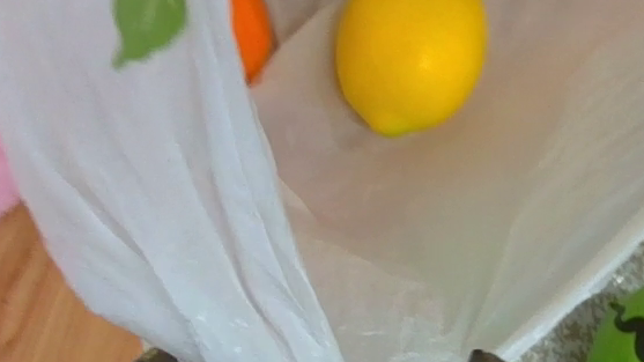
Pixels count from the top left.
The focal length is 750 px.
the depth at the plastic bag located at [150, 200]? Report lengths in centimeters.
13.3 centimeters
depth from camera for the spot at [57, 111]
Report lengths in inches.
5.7 inches
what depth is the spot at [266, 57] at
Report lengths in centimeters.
33.5 centimeters
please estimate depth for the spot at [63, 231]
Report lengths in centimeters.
13.7 centimeters
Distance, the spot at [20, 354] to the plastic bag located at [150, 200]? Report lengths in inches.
9.2 inches
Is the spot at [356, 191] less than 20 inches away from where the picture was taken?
yes
